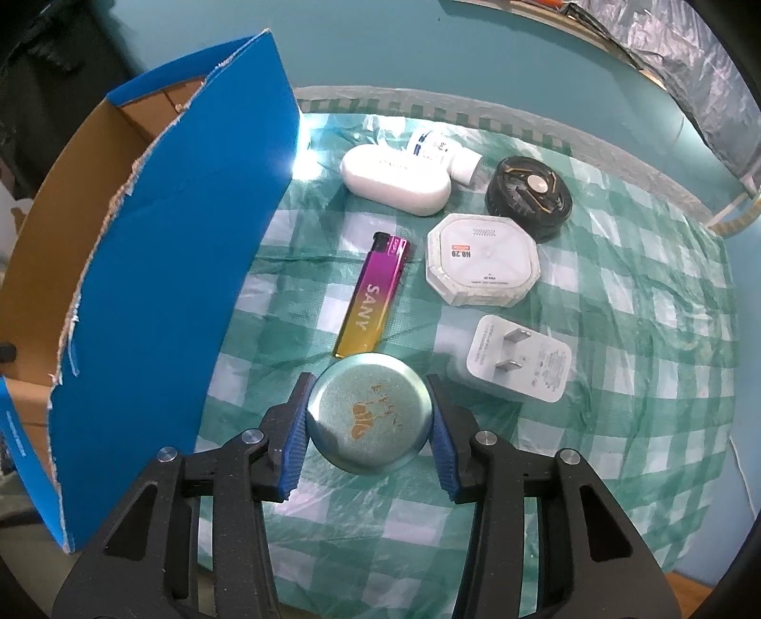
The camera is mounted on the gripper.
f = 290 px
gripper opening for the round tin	1.7 inches.
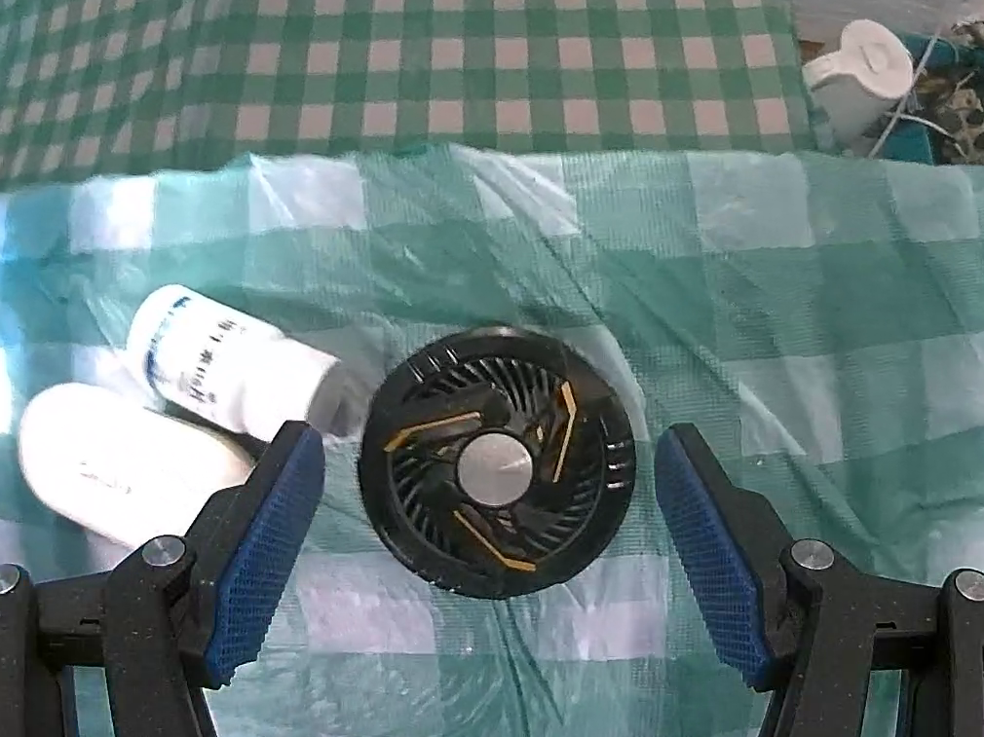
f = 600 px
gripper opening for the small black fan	2.2 inches.
